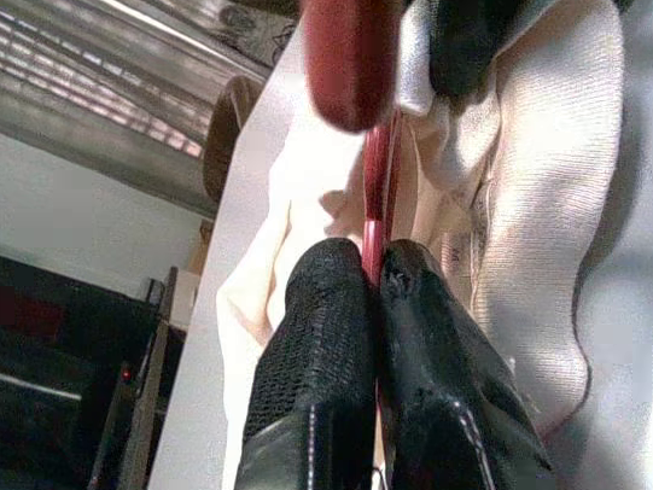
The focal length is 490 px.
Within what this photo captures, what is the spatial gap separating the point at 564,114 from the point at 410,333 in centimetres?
7.8

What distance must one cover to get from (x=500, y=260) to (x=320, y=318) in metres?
0.067

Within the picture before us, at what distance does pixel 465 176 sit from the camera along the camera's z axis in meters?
0.120

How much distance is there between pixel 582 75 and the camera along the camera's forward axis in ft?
0.359

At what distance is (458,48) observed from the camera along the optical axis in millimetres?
102

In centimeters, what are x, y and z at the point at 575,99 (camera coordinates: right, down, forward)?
(5.8, -3.4, 11.1)

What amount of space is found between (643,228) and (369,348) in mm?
83

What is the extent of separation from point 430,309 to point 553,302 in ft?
0.208

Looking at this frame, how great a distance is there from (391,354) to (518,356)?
0.063m

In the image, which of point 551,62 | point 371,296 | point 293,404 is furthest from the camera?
point 551,62

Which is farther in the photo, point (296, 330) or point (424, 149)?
point (424, 149)

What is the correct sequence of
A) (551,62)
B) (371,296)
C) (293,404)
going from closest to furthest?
(293,404) < (371,296) < (551,62)

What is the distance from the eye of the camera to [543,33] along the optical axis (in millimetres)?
110

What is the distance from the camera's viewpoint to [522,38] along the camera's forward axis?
111 mm

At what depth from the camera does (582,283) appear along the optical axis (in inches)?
4.58

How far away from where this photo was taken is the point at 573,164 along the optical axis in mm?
111

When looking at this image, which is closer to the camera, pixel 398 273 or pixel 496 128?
pixel 398 273

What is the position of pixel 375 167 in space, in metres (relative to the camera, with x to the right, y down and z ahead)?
(0.009, -0.014, 0.086)

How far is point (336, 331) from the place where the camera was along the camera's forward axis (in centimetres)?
6.4

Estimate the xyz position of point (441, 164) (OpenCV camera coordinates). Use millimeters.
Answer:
(29, -20, 122)

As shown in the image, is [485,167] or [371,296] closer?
[371,296]

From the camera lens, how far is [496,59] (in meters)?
0.118
